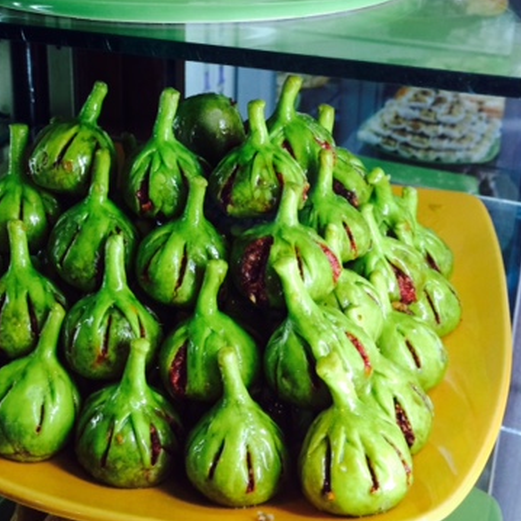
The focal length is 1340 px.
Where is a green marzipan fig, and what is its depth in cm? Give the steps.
Pixel: (353, 453)
Opposite edges: (331, 354), (367, 515)
Size in the image = sqrt((367 - 331)^2 + (515 - 354)^2) = 165 px
True size ≈ 5.8 cm
Depth = focal length * true size / size in the image = 1340 * 5.8 / 165 = 47.1 cm
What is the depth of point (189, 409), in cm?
51.6
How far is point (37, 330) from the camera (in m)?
0.53
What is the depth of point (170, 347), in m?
0.51
